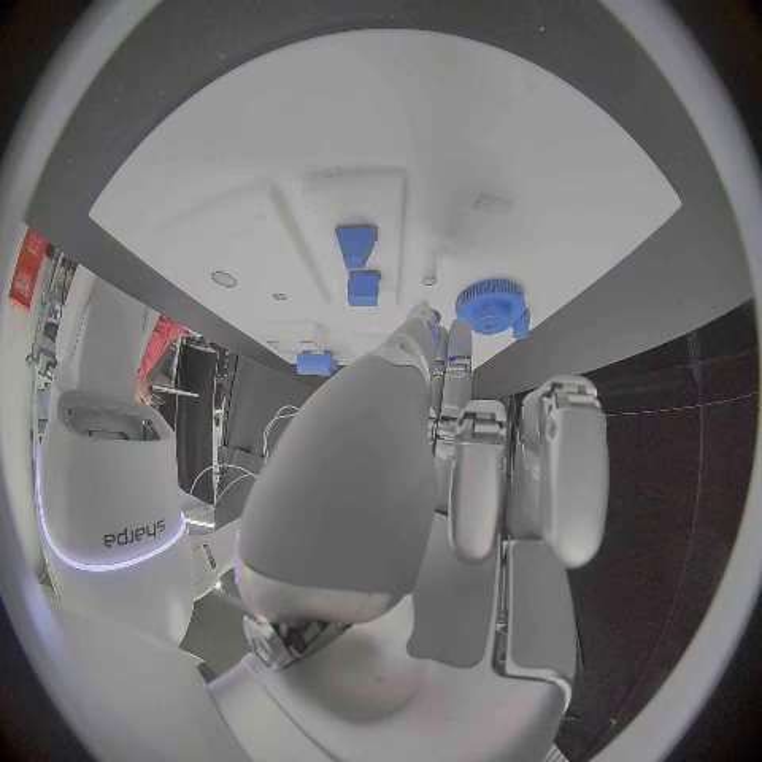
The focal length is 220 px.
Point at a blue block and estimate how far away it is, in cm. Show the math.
Location: (364, 284)
Edges: (348, 288), (378, 288)
Size in the image = 378 - 348 = 30 px
Physical size ≈ 2.1 cm
Depth = focal length * physical size / size in the image = 220 * 2.1 / 30 = 15.4 cm
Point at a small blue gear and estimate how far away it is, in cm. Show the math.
Location: (496, 305)
Edges: (490, 333), (496, 278)
Size in the image = sqrt((496 - 490)^2 + (333 - 278)^2) = 55 px
Physical size ≈ 4.4 cm
Depth = focal length * physical size / size in the image = 220 * 4.4 / 55 = 17.6 cm
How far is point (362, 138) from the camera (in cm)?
7.2
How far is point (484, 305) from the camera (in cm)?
16.4
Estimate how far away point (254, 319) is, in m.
0.236
